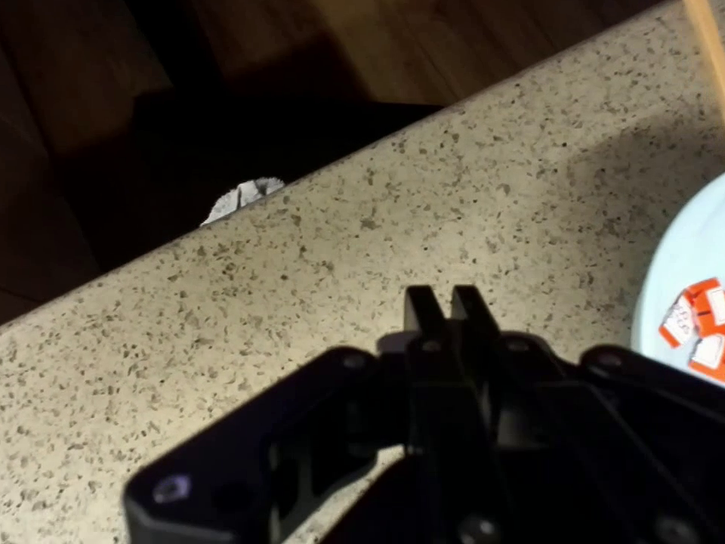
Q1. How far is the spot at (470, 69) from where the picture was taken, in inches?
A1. That's 49.6 in.

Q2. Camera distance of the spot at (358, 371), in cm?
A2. The depth is 11.7 cm.

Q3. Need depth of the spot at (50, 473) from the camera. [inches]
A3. Depth: 11.1 in.

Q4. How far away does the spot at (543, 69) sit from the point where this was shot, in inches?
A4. About 13.5 in from the camera.

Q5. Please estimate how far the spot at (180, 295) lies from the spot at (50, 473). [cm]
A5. 11.1 cm or so.

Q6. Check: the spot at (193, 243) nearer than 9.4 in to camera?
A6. no

